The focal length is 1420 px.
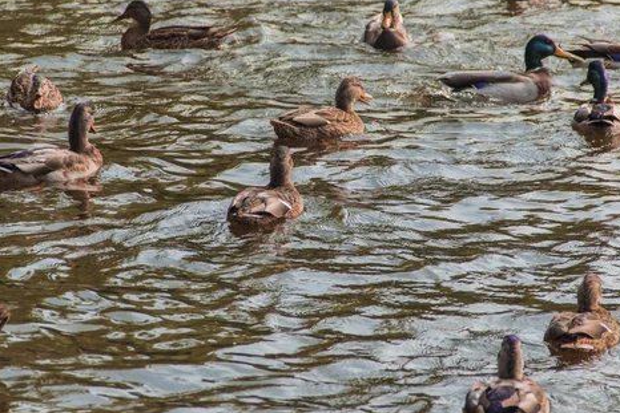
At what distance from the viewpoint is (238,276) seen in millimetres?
11351

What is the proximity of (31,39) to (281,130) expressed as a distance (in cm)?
516

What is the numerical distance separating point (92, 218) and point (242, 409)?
14.1ft

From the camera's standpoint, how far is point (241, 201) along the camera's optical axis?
12720 millimetres

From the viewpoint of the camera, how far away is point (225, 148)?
15199 millimetres

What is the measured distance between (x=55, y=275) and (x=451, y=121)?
256 inches

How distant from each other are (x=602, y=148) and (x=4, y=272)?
23.9ft

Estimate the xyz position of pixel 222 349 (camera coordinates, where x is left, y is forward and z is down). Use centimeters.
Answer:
(61, 990, 100)

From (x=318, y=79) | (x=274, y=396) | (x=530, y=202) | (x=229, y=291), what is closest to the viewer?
(x=274, y=396)

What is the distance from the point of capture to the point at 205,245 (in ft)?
39.8

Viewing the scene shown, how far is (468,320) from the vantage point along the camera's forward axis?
34.8ft

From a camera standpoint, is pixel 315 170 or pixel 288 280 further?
pixel 315 170

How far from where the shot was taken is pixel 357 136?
16008mm

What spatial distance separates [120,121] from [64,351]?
21.7ft

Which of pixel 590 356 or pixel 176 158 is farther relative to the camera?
pixel 176 158

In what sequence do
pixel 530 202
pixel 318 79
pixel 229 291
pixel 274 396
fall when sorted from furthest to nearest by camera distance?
pixel 318 79
pixel 530 202
pixel 229 291
pixel 274 396

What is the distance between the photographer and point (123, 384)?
9327mm

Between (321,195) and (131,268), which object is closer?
(131,268)

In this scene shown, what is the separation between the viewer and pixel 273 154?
531 inches

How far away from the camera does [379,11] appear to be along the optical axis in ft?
67.7

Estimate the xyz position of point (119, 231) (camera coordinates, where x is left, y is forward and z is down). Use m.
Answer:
(1.66, 12.36, 0.22)

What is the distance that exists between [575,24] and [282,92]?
17.8 ft

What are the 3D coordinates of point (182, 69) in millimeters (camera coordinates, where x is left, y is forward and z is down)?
(1647, 18362, -1776)
